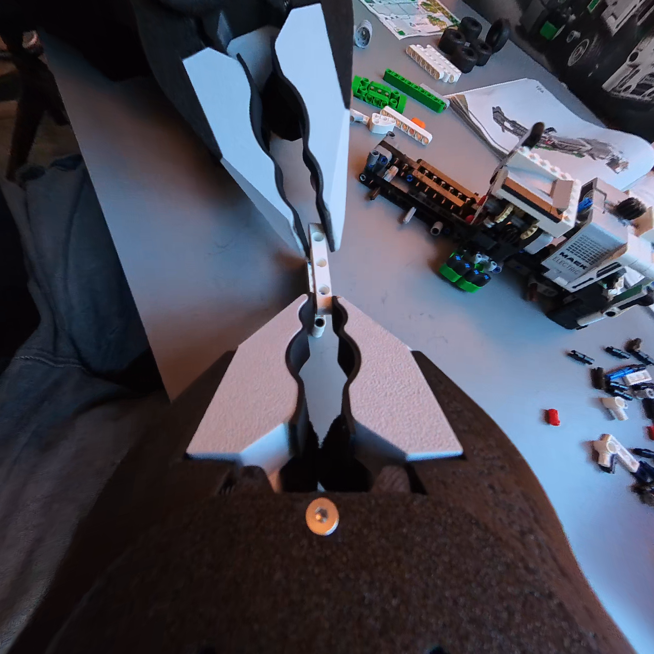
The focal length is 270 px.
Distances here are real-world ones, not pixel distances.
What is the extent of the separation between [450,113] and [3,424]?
0.499 metres

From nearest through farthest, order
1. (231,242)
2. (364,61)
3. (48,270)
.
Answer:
1. (231,242)
2. (48,270)
3. (364,61)

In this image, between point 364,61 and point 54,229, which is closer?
point 54,229

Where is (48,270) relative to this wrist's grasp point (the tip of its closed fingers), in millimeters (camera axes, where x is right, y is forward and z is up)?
(-273, 118, 41)

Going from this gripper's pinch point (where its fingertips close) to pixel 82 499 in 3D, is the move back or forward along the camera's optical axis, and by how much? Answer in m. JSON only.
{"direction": "forward", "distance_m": 0.052}

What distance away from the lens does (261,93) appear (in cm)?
15.5

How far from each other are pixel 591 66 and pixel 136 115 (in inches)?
21.41

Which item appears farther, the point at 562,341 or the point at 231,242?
the point at 562,341

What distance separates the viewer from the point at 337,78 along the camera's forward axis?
0.126 meters

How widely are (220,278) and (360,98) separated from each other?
237mm

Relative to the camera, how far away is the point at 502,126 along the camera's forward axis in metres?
0.301

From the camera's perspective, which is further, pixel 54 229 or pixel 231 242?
pixel 54 229

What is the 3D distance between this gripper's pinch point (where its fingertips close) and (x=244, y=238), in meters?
0.077

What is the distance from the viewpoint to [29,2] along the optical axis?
0.193m

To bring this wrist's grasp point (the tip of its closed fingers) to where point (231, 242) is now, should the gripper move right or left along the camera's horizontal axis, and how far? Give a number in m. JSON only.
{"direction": "left", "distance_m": 0.062}

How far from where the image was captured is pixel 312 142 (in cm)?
13.1

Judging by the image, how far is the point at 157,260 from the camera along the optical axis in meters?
0.165

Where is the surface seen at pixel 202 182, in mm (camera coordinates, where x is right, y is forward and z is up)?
(-88, 193, 102)

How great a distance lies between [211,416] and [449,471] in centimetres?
5.9

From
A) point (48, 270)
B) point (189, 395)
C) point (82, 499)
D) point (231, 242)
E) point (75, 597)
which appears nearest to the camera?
point (75, 597)

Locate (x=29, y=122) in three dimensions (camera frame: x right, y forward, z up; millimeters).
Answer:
(-915, 844, 628)

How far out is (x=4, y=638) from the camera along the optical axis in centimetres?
16.7

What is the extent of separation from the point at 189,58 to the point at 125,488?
0.548 ft

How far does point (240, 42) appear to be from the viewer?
0.134m

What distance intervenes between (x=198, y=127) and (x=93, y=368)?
308 millimetres

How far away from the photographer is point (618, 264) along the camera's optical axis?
164 millimetres

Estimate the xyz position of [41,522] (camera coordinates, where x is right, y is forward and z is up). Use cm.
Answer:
(-19.8, 19.0, -13.6)
